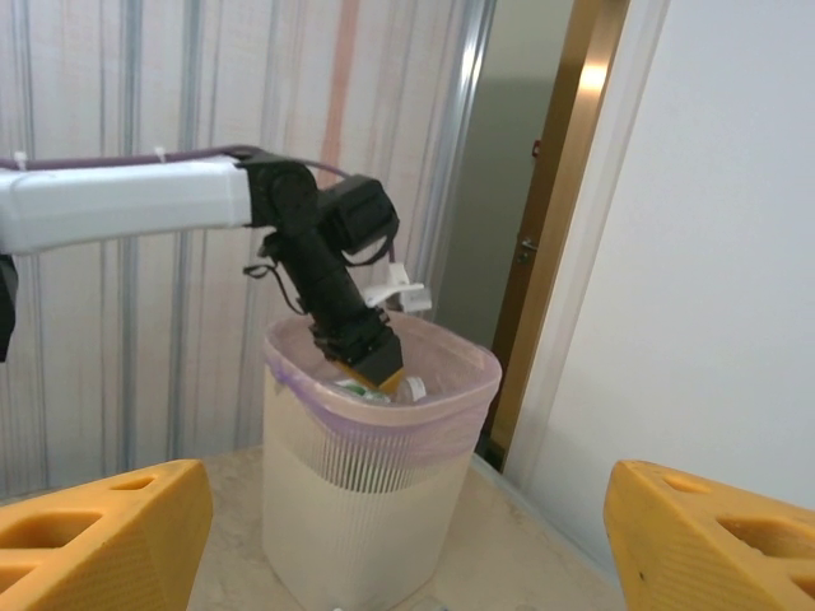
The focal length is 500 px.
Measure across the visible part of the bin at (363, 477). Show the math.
True size ≈ 23.7 cm
Edge pixels: (264, 461), (468, 464)
Size in pixels = sqrt((468 - 264)^2 + (464 - 461)^2) = 204 px
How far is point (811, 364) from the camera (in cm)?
58.2
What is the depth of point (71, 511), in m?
0.07
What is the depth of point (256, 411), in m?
0.93
